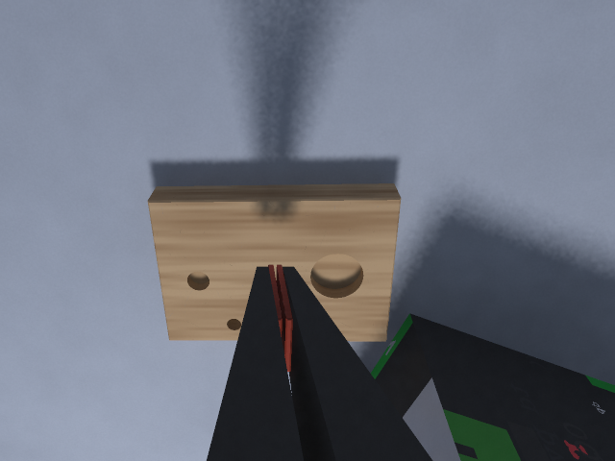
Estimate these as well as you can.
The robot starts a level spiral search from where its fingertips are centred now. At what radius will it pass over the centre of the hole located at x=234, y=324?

roughly 36 mm

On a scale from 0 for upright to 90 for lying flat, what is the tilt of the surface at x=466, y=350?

roughly 0 degrees

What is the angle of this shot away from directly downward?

roughly 28 degrees

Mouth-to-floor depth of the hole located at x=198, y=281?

roughly 4 mm

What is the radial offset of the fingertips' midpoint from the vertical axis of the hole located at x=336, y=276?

roughly 23 mm

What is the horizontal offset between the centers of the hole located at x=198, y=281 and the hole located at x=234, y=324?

roughly 22 mm

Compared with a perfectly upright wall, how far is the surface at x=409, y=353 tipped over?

roughly 0 degrees

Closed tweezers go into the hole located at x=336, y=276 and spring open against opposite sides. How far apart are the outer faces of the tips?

roughly 18 mm

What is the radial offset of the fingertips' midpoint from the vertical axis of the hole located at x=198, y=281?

roughly 31 mm

